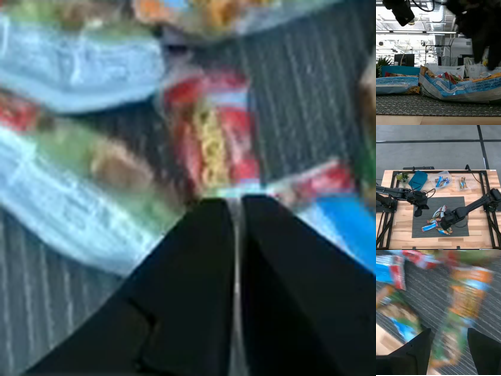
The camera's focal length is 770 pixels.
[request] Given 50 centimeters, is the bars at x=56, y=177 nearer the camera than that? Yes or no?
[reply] Yes
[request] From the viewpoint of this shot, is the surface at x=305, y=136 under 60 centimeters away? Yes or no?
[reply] Yes
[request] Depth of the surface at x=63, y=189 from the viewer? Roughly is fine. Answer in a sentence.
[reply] The surface at x=63, y=189 appears at a camera distance of 28 centimeters.
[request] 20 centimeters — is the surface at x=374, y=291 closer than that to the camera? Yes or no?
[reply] Yes
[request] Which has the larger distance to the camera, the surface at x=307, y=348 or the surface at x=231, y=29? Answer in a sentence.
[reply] Comparing how far the surface at x=307, y=348 and the surface at x=231, y=29 are from the camera, the farther is the surface at x=231, y=29.
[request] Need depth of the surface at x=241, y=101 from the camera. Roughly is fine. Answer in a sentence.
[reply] Along the camera's viewing axis, the surface at x=241, y=101 is 29 centimeters out.
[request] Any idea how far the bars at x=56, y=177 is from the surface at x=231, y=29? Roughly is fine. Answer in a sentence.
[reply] The distance separating the bars at x=56, y=177 and the surface at x=231, y=29 is roughly 10 centimeters.
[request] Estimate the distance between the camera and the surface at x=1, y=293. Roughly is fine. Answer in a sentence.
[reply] Along the camera's viewing axis, the surface at x=1, y=293 is 28 centimeters out.
